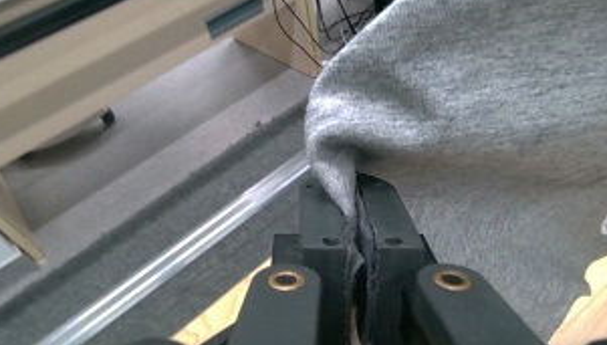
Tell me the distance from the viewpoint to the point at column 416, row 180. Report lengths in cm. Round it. 12 centimeters
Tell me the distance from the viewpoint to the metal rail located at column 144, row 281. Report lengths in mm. 1175 millimeters
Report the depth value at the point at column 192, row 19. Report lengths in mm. 1274 millimeters
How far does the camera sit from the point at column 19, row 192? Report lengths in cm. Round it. 152 centimeters
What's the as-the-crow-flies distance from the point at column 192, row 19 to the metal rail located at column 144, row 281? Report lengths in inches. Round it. 30 inches
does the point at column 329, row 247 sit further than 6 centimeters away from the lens yes
